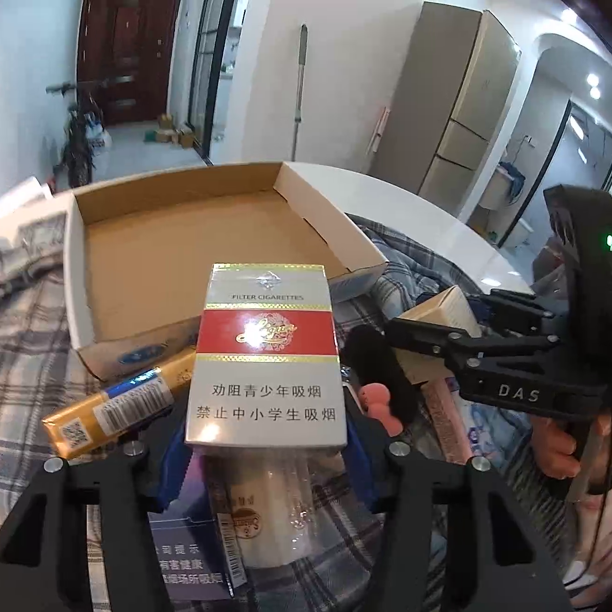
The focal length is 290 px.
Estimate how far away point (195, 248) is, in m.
0.25
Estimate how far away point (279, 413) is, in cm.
9.2
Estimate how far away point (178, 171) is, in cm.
25.7
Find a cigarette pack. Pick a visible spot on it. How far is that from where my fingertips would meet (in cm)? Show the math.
Where the fingertips would meet: at (266, 393), depth ≈ 13.1 cm
Cigarette pack: at (267, 383), depth ≈ 9.8 cm
Forward = object depth − fingertip depth = 9.8 − 13.1 = -3.3 cm
Right of the fingertips ≈ 0.1 cm
Down from the fingertips ≈ -1.2 cm
Straight-line distance = √(forward² + right² + down²) = √((-3.3)² + 0.1² + (-1.2)²) = 3.5 cm
